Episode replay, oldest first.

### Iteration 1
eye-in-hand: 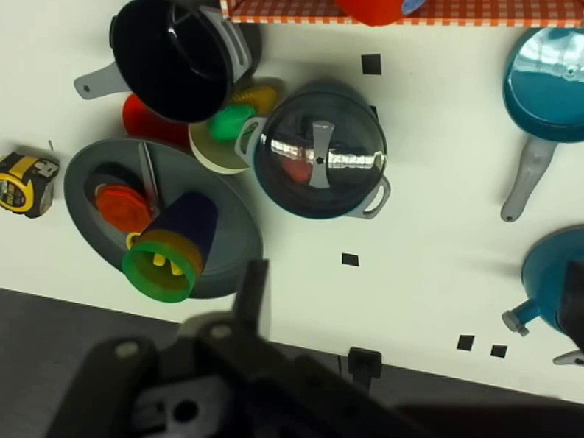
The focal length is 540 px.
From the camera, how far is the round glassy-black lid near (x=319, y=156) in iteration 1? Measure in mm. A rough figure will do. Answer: Around 466 mm

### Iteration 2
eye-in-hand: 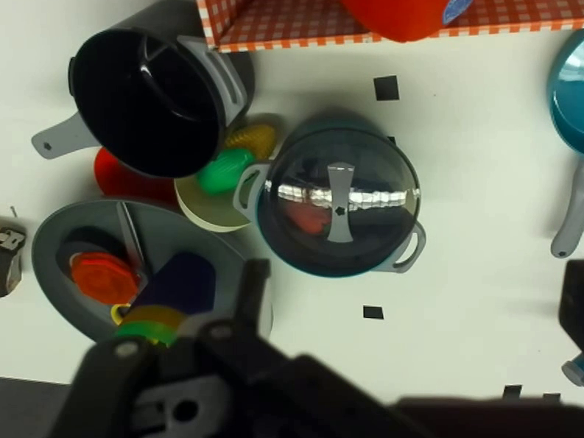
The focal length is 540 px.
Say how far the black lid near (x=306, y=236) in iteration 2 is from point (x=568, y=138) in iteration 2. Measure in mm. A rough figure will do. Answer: Around 212 mm
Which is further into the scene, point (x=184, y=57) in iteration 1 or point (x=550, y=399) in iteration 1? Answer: Point (x=550, y=399) in iteration 1

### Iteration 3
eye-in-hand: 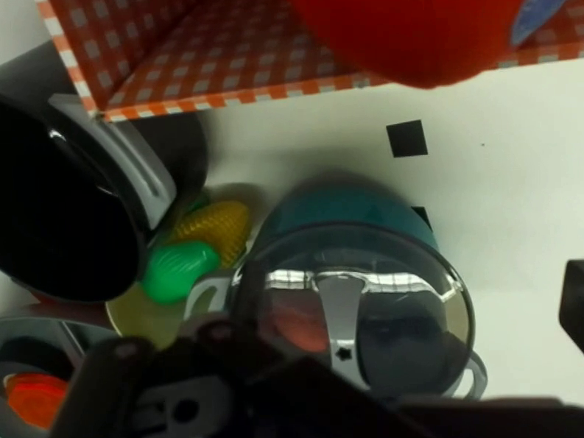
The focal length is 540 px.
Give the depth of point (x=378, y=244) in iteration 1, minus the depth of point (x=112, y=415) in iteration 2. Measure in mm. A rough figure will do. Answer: 548 mm
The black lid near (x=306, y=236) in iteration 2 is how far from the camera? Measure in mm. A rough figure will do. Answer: Around 418 mm

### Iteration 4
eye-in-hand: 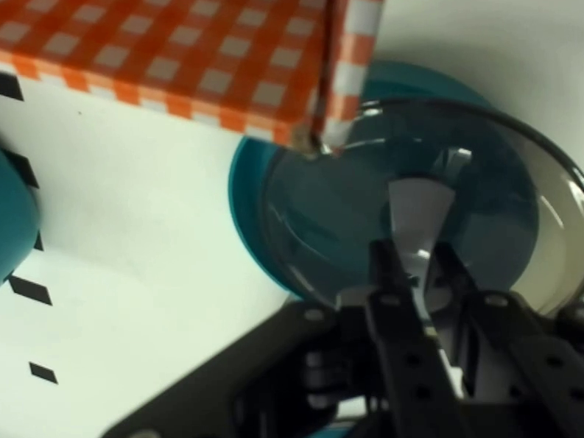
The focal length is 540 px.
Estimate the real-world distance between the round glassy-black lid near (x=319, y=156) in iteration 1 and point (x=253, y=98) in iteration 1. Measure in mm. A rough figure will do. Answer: Around 107 mm
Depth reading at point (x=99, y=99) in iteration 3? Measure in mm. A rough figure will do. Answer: Around 188 mm
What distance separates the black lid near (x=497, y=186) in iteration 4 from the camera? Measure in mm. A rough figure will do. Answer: Around 164 mm
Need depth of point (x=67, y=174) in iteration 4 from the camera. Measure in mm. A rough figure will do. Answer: Around 273 mm
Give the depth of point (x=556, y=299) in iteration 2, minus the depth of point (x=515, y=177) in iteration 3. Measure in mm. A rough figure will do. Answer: 238 mm
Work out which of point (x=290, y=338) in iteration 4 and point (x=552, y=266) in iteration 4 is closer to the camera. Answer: Point (x=290, y=338) in iteration 4
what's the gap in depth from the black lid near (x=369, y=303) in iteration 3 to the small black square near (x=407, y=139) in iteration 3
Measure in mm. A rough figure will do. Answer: Around 47 mm
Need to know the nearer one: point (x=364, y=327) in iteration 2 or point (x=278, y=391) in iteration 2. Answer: Point (x=278, y=391) in iteration 2
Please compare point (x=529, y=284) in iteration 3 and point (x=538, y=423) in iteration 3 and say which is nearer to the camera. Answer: Point (x=538, y=423) in iteration 3
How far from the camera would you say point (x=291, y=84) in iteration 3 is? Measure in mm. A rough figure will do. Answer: Around 169 mm
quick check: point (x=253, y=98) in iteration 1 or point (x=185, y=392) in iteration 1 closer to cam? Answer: Point (x=185, y=392) in iteration 1
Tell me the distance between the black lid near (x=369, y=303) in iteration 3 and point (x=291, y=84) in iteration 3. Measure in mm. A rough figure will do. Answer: Around 109 mm
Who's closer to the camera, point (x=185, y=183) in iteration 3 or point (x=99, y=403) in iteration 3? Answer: Point (x=99, y=403) in iteration 3
